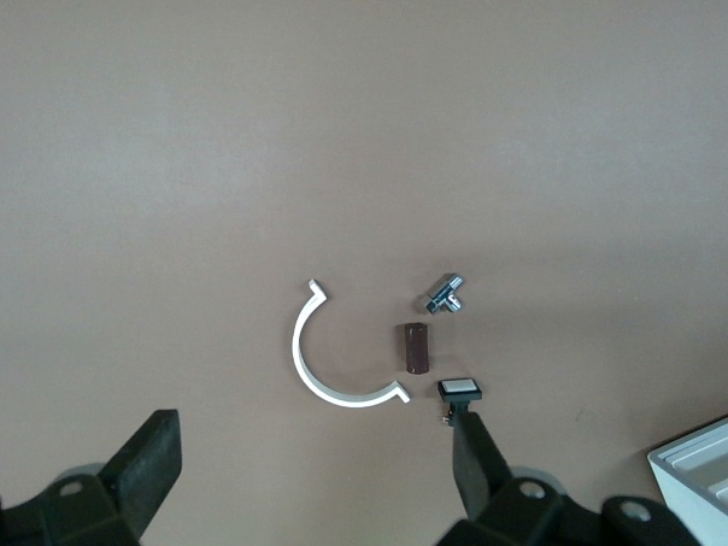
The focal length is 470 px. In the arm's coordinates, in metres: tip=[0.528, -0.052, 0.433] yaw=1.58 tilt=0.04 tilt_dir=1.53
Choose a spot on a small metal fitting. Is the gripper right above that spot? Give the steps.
Small metal fitting: pixel (442, 298)
Going straight down, the gripper lands at: (326, 280)
Gap right in the image ≈ 0.147 m
Gap up in the image ≈ -0.024 m
Image right, in the arm's axes = (cos(yaw), sin(yaw)) = (cos(1.58), sin(1.58)) = (-0.009, 1.000)
Image up, in the arm's axes = (-sin(yaw), cos(yaw)) = (-1.000, -0.009)
Move = gap right × image right + gap up × image up = 0.147 × (-0.009, 1.000) + (-0.024) × (-1.000, -0.009) = (0.023, 0.147) m
Goal = tip + move = (0.528, -0.052) + (0.023, 0.147) = (0.551, 0.095) m
Distance to move = √(0.023² + 0.147²) = 0.149 m
Lined up (within 0.02 m)? 0.149 ≥ 0.02, so no
